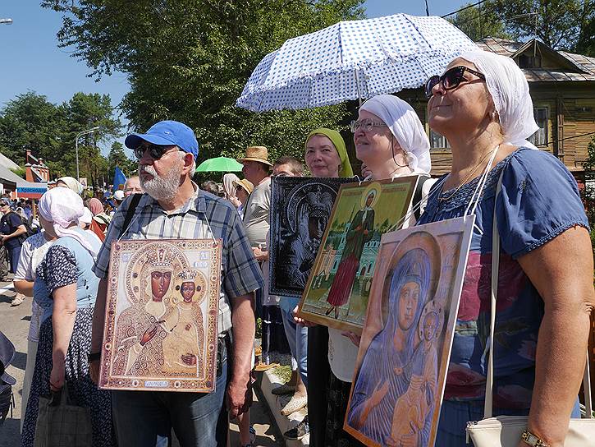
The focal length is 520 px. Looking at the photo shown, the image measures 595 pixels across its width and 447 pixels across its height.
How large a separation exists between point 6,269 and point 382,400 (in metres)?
14.1

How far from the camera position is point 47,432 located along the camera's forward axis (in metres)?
3.00

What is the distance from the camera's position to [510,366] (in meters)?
1.44

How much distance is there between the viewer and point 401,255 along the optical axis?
158 centimetres

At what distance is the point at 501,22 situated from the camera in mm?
37219

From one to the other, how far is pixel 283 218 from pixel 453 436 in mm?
1630

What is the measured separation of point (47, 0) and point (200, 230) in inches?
983

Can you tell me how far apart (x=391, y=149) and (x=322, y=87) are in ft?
6.24

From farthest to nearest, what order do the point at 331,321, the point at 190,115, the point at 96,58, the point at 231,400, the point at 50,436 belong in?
the point at 96,58 > the point at 190,115 > the point at 50,436 > the point at 231,400 > the point at 331,321

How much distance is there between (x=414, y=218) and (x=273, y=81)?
1685mm

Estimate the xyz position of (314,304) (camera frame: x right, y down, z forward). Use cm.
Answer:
(7, 34, 223)

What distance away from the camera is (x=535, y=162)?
144 cm

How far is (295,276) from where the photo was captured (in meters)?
2.87

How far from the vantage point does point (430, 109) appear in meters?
1.73

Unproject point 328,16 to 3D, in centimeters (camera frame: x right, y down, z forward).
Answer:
(109, -723, 1825)

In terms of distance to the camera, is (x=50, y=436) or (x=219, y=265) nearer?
(x=219, y=265)

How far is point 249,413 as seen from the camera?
15.0 feet

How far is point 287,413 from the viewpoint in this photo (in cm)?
414

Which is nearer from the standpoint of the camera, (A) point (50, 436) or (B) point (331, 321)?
(B) point (331, 321)

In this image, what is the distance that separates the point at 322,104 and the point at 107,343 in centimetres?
244

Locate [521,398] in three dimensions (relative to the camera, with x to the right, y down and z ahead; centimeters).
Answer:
(62, 48, 145)

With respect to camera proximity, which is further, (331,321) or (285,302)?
(285,302)

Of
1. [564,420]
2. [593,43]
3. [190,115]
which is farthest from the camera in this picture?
[593,43]
